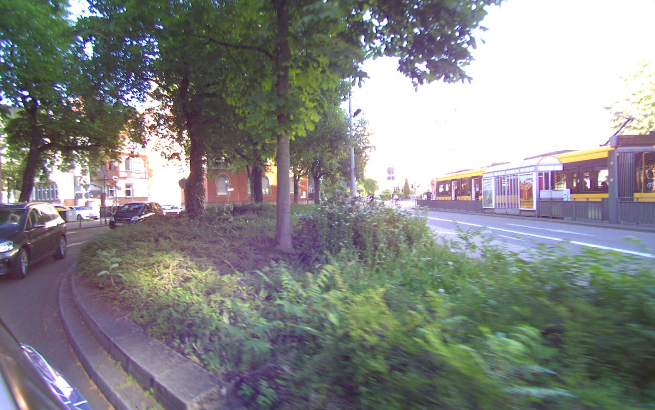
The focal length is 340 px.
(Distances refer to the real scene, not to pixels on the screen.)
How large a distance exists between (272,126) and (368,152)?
2792 centimetres

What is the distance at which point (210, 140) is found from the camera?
12927mm

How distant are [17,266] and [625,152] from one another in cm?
2084

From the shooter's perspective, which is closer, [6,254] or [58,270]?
[6,254]

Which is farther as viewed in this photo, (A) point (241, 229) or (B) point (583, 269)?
(A) point (241, 229)

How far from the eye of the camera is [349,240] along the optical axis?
18.5ft

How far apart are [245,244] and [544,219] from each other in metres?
14.7

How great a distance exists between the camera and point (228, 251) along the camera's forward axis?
6303 mm

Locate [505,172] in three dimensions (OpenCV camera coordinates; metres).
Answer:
(10.50, -1.75, 19.51)

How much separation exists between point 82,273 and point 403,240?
5.79 metres

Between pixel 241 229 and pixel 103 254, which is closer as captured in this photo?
pixel 103 254

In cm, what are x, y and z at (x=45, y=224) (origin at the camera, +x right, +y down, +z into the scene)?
(-683, 51, 840)

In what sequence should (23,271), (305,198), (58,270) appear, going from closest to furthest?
(23,271) → (58,270) → (305,198)

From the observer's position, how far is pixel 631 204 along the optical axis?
38.8ft

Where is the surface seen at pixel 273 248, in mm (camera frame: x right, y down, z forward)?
(-844, 739, 5854)

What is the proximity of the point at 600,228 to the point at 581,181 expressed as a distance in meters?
6.06

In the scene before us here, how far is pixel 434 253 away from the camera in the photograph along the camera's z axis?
549cm

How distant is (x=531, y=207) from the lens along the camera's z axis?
1721 centimetres

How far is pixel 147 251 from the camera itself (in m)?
5.37

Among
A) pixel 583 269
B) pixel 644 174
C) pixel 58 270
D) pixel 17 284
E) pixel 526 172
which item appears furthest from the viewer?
pixel 526 172

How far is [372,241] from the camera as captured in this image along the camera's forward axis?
228 inches

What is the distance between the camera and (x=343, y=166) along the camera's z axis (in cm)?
3139

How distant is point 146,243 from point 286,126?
3.11 m
